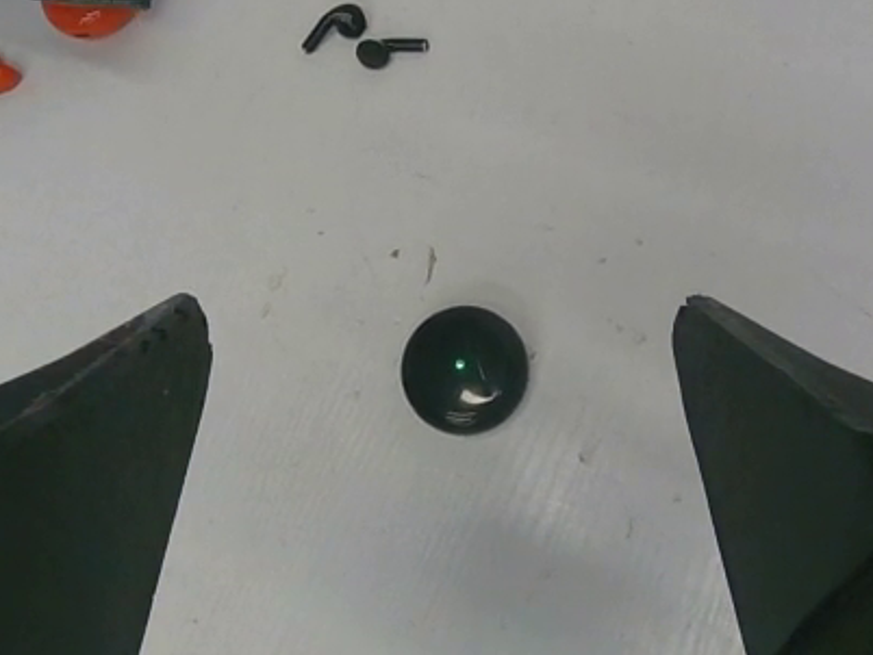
| breadth of the round black disc at pixel (463, 369) | 47 mm |
